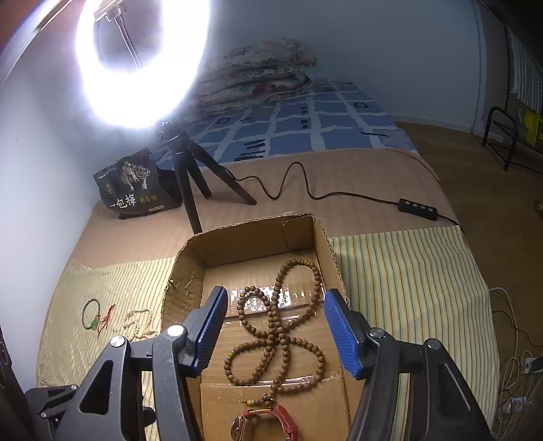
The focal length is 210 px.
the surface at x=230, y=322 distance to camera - 22.8 cm
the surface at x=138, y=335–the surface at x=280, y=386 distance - 21.8 cm
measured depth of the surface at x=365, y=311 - 20.4 cm
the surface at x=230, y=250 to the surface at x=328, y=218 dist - 15.1 cm
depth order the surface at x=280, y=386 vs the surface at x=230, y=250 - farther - The surface at x=230, y=250
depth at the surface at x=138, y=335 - 23.7 cm
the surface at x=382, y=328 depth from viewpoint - 18.5 cm
